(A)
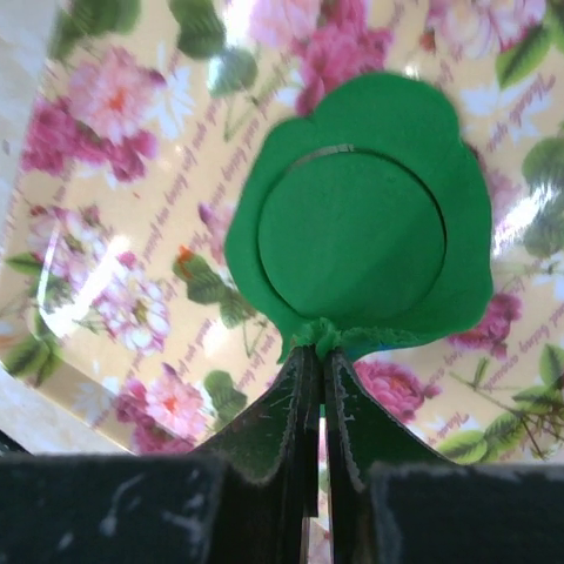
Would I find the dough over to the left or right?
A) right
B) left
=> A
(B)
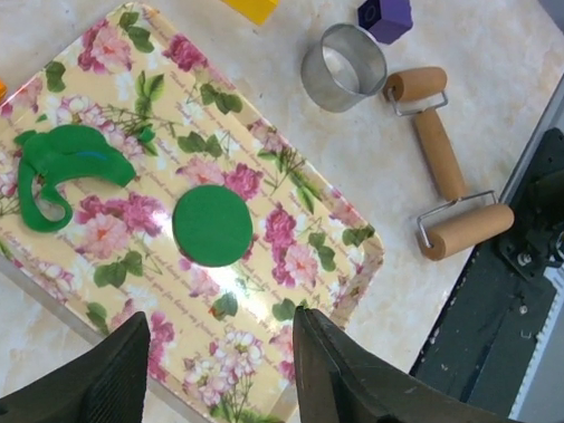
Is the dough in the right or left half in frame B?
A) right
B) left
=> B
